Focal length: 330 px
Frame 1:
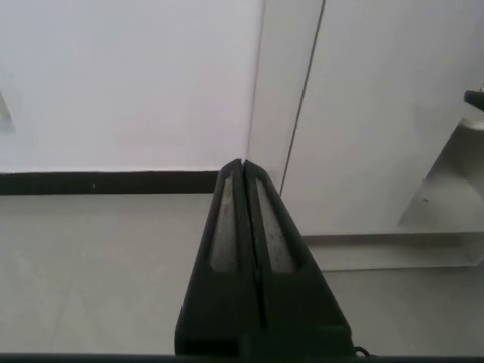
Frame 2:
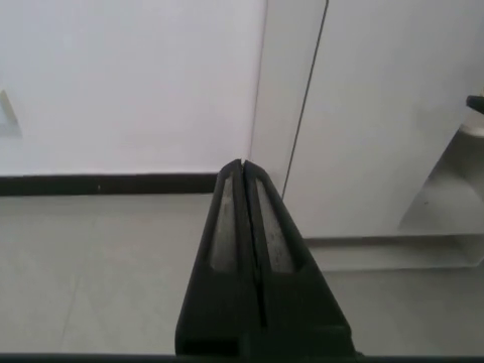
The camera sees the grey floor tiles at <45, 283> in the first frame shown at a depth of 49.1 centimeters.
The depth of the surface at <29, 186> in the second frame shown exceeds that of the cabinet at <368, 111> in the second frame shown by 22.9 centimeters.
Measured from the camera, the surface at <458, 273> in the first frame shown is 59.6 centimeters away.
